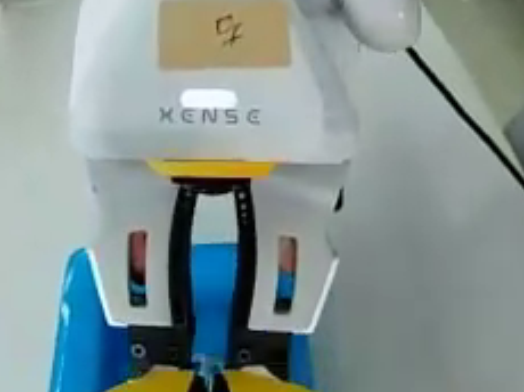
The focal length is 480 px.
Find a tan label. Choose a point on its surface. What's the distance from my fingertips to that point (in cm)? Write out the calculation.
Where the fingertips would meet: at (218, 380), depth ~ 11.6 cm
Tan label: at (208, 33), depth ~ 9.2 cm
Ahead = object depth - fingertip depth = 9.2 - 11.6 = -2.4 cm
Right of the fingertips ~ -0.3 cm
Down from the fingertips ~ -8.2 cm
Distance = sqrt(ahead**2 + right**2 + down**2) = sqrt((-2.4)**2 + (-0.3)**2 + (-8.2)**2) = 8.5 cm
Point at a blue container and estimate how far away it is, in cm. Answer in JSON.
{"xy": [92, 352], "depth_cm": 24.8}
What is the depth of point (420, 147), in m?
0.352
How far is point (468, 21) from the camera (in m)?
1.736
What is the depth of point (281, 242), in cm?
15.5
